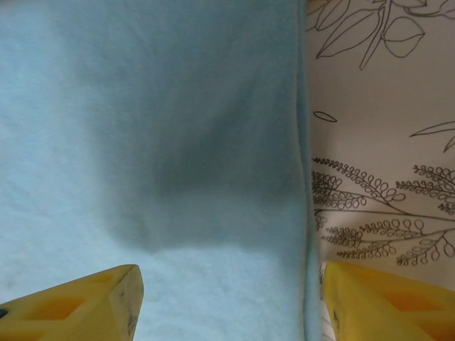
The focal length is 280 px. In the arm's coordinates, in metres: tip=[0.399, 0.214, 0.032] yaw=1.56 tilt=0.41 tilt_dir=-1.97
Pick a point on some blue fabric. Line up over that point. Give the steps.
Blue fabric: pixel (153, 123)
Going straight down, the gripper lands at: (244, 257)
Offset right in the picture: about -0.034 m
Offset up in the picture: about 0.050 m
Picture right, in the arm's axes = (cos(yaw), sin(yaw)) = (cos(1.56), sin(1.56)) = (0.011, 1.000)
Picture up, in the arm's axes = (-sin(yaw), cos(yaw)) = (-1.000, 0.011)
Move = offset right * picture right + offset up * picture up = -0.034 * (0.011, 1.000) + 0.050 * (-1.000, 0.011) = (-0.050, -0.033) m
Goal = tip + move = (0.399, 0.214) + (-0.050, -0.033) = (0.349, 0.181) m
Distance to move = sqrt((-0.050)^2 + (-0.033)^2) = 0.060 m
Already lined up (within 0.02 m)? 0.060 >= 0.02, so no
